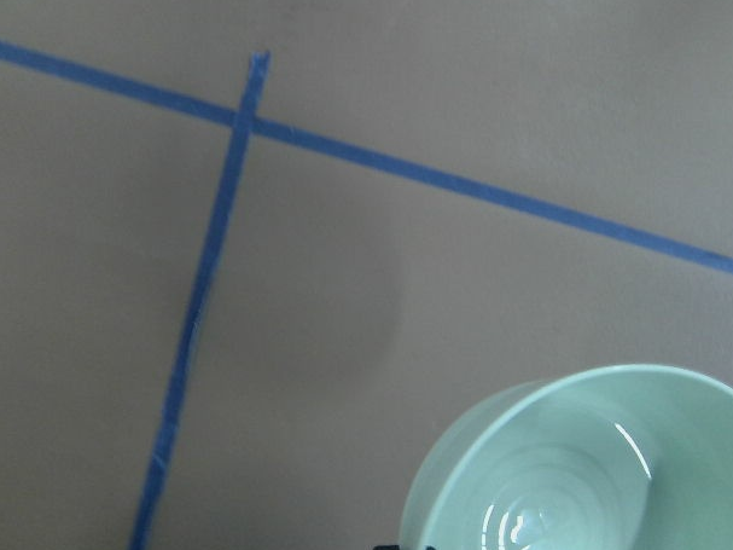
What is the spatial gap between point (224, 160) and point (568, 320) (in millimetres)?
218

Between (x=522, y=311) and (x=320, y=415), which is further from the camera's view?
(x=522, y=311)

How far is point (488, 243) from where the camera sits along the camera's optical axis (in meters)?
0.327

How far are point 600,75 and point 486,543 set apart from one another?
28.2 centimetres

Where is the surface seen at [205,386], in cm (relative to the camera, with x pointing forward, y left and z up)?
(29.3, 8.4, -5.8)

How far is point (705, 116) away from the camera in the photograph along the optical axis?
0.360m

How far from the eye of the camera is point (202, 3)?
30.6cm

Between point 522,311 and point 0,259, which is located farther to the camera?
point 522,311

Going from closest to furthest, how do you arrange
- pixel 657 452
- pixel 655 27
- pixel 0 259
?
pixel 657 452
pixel 0 259
pixel 655 27

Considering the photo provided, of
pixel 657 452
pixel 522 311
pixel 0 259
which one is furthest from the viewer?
pixel 522 311

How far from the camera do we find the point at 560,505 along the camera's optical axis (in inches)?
8.27

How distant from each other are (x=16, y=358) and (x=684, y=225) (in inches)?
15.25

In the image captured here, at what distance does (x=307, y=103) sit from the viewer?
0.313 metres

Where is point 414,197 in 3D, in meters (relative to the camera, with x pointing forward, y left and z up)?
(0.321, -0.028, 0.044)

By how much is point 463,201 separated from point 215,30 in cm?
16.6

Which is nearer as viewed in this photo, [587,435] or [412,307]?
[587,435]

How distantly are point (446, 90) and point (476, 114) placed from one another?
0.023m

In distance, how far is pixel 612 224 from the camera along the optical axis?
343 millimetres

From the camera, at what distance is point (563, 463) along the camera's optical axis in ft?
0.694

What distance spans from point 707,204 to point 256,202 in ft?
0.920

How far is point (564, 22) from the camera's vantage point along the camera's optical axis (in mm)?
346

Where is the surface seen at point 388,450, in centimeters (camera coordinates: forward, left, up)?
(30.8, -1.2, -9.6)

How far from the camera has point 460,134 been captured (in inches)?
12.94
